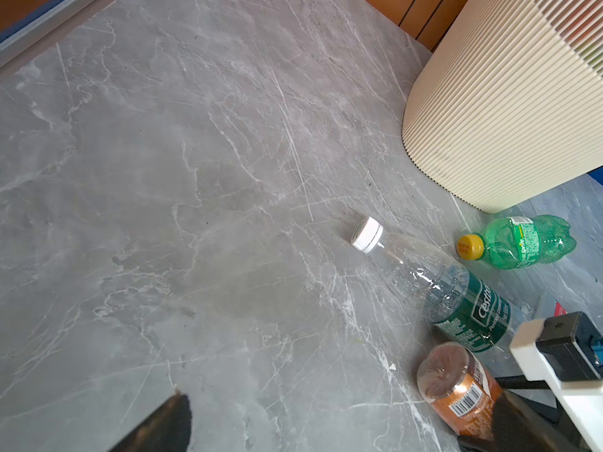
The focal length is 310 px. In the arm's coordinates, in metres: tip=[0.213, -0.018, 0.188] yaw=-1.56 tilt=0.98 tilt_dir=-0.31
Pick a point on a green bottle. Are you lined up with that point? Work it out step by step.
Green bottle: at (522, 244)
Spot straight below the gripper: (238, 401)
Error right in the image ≈ 0.306 m
Error up in the image ≈ 0.155 m
Image right, in the arm's axes = (cos(yaw), sin(yaw)) = (cos(-1.56), sin(-1.56)) = (0.011, -1.000)
Image up, in the arm's axes = (-sin(yaw), cos(yaw)) = (1.000, 0.011)
Move = error right × image right + error up × image up = 0.306 × (0.011, -1.000) + 0.155 × (1.000, 0.011) = (0.158, -0.304) m
Goal = tip + move = (0.213, -0.018) + (0.158, -0.304) = (0.371, -0.322) m
Length of the move = √(0.158² + (-0.304)²) = 0.343 m
Lined up (within 0.02 m)? 0.343 ≥ 0.02, so no
